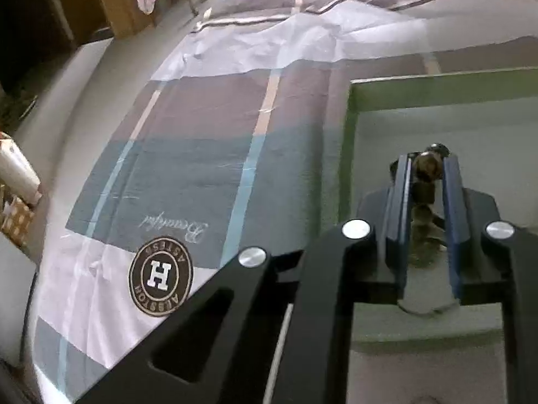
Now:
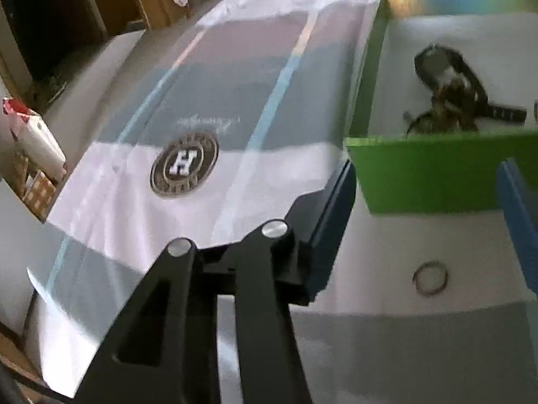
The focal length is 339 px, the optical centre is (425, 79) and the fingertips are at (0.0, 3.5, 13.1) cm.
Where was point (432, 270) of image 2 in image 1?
[425, 403]
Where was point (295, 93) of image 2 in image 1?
[261, 198]
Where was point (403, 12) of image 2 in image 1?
[374, 104]
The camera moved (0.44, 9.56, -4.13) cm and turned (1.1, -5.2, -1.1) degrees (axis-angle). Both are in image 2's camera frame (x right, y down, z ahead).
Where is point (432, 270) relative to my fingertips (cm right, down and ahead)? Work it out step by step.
Match in image 1: (425, 403)
Lens distortion: too large to triangulate
Depth: about 17.7 cm
Right of the camera: about 0.4 cm
Down from the camera: about 11.3 cm
From the fingertips = (right, down, depth) - fingertips = (0.4, 11.3, 17.7) - (0.0, 3.5, 13.1) = (0.4, 7.8, 4.6) cm
Between the fingers? no
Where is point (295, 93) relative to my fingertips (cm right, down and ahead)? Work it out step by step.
Match in image 1: (261, 198)
Lens distortion: too large to triangulate
Depth: about 32.2 cm
Right of the camera: about -13.1 cm
Down from the camera: about 1.4 cm
From the fingertips = (right, down, depth) - fingertips = (-13.1, 1.4, 32.2) - (0.0, 3.5, 13.1) = (-13.1, -2.1, 19.1) cm
Between the fingers? no
